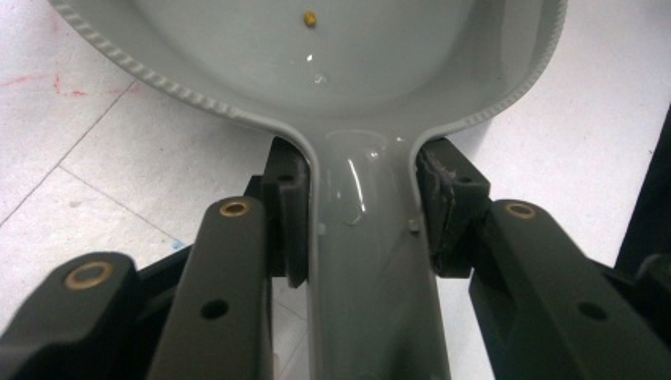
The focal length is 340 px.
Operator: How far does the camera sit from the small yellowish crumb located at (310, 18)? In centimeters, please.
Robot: 11.9 centimetres
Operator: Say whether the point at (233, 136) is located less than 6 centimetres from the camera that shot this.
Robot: No
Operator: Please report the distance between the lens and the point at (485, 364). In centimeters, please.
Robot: 12.7 centimetres
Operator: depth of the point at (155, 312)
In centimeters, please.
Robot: 6.3 centimetres
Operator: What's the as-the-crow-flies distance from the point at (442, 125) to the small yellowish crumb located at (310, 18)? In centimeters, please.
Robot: 6.0 centimetres
